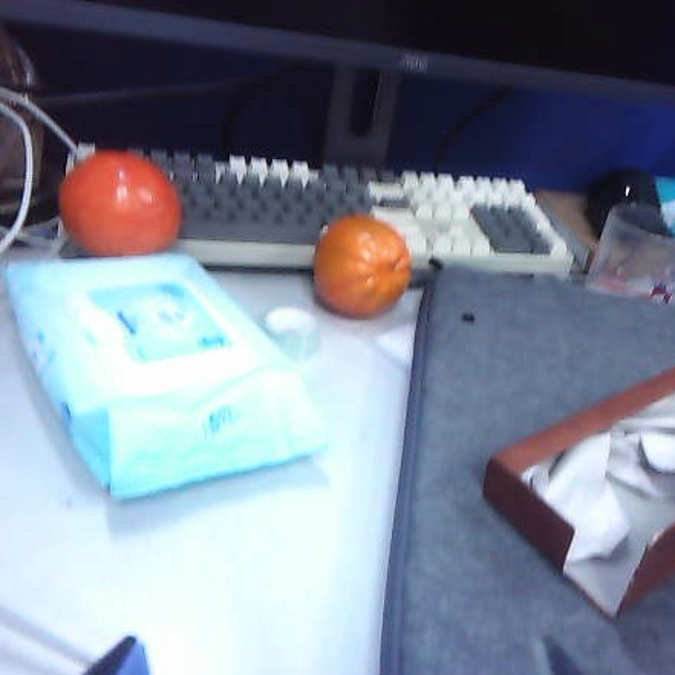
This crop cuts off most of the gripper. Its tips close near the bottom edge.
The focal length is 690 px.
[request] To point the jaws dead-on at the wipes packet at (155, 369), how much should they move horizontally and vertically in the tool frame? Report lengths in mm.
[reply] 129 mm to the left / 104 mm down.
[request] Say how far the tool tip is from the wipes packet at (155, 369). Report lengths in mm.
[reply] 312 mm.
